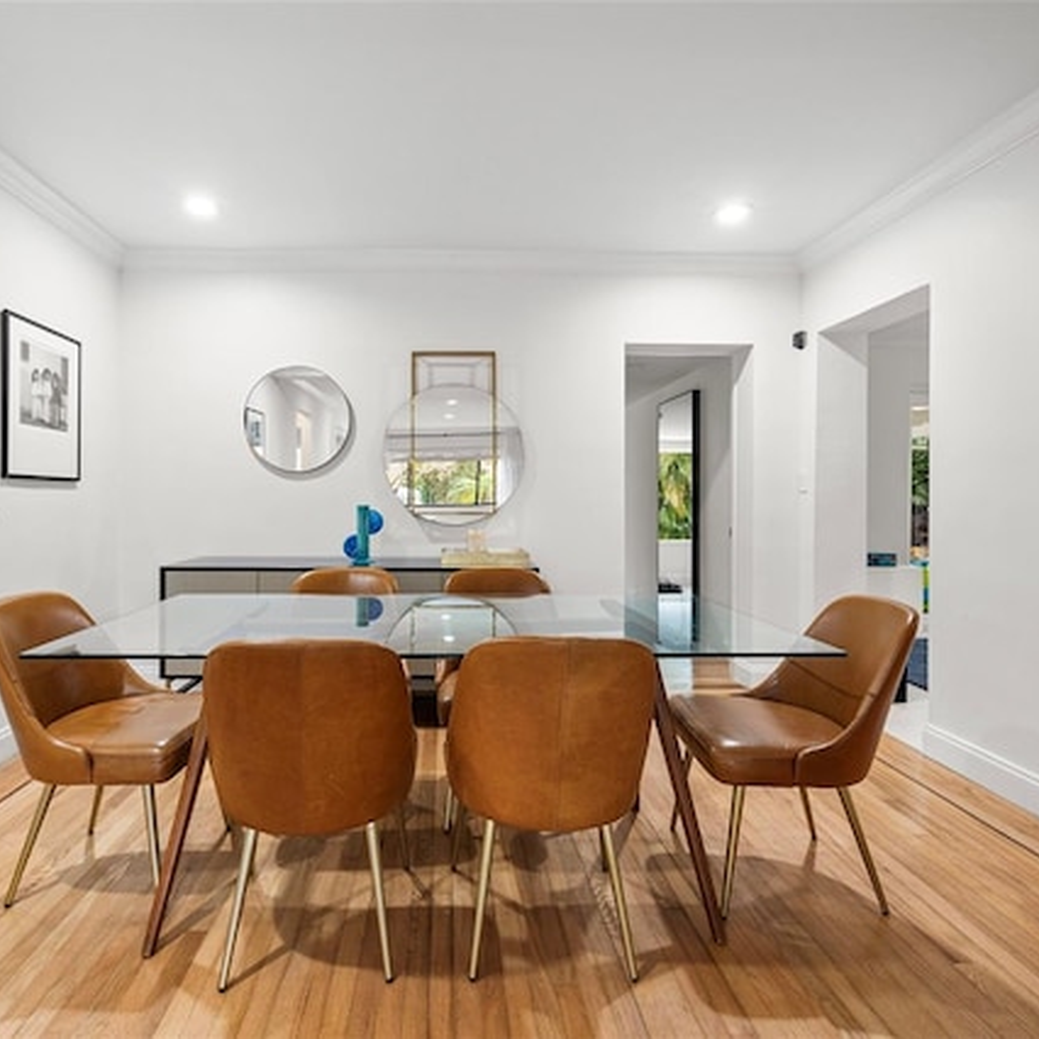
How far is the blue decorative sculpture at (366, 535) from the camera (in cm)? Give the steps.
Endpoints: (373, 507), (352, 566)
True size: about 33.8 cm
Size in pixels = sqrt((373 - 352)^2 + (566 - 507)^2) = 63 px
Focal length: about 690 px
Depth = focal length * true size / size in pixels = 690 * 33.8 / 63 = 370.2 cm
